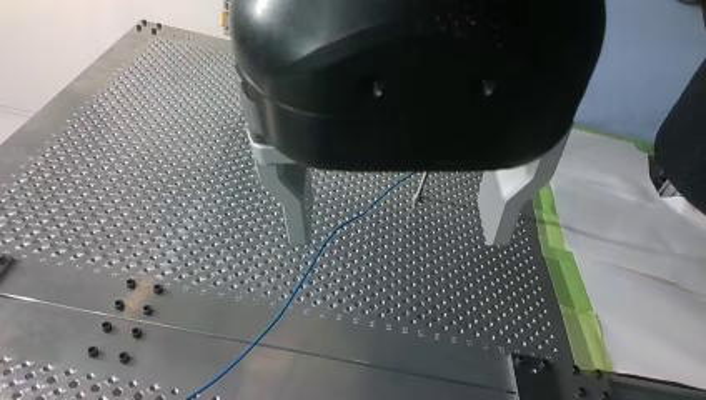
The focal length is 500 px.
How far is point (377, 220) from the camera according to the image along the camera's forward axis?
0.739 metres

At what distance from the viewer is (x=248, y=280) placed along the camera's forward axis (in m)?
0.608

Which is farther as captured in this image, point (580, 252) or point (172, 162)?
point (580, 252)

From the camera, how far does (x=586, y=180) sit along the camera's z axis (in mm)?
969

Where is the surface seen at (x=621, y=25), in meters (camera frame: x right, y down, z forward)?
(0.696, -0.502, 1.343)

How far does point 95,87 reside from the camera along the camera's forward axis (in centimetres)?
83.8

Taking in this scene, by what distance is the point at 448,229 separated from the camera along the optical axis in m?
0.761

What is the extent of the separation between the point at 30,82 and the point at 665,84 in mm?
1908

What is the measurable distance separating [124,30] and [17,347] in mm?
1322

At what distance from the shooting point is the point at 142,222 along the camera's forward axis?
0.641 m

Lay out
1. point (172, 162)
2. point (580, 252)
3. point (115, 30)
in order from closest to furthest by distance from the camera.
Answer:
point (172, 162)
point (580, 252)
point (115, 30)

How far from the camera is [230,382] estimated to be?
507mm

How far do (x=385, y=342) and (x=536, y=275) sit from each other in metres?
0.272

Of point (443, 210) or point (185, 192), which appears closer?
point (185, 192)

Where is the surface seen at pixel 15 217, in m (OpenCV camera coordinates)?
(-0.408, 0.002, 0.604)

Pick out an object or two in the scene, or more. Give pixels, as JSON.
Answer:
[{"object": "blue cable", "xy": [325, 244]}]

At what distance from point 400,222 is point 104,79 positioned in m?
0.562

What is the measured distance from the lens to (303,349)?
55.3 cm
